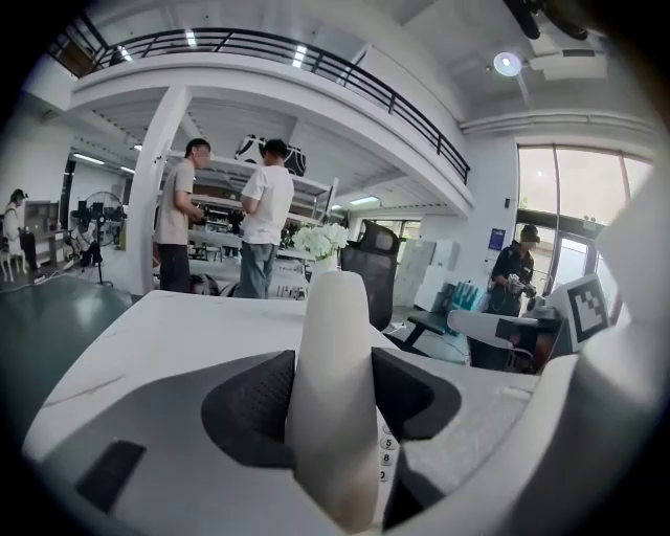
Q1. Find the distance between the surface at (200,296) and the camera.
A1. About 409 millimetres from the camera.

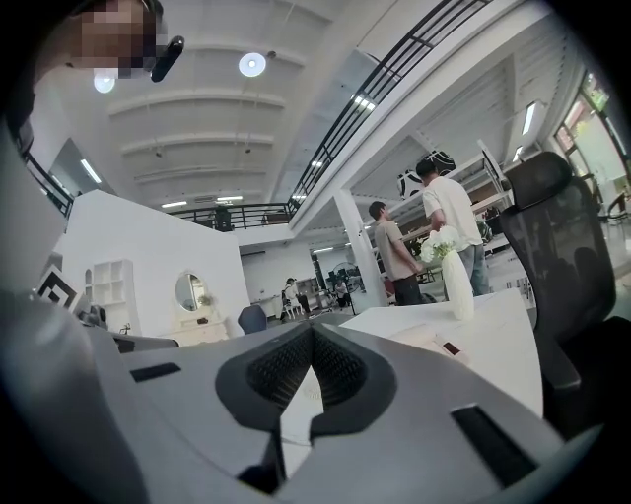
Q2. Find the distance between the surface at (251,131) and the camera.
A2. About 4236 millimetres from the camera.

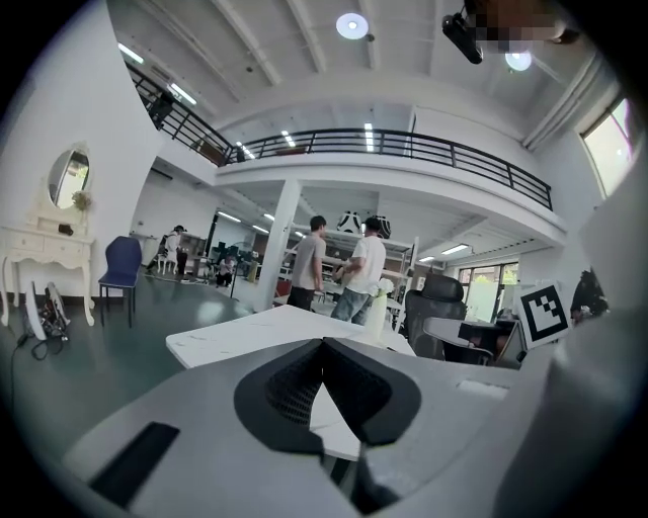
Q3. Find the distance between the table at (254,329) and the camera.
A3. About 505 millimetres from the camera.

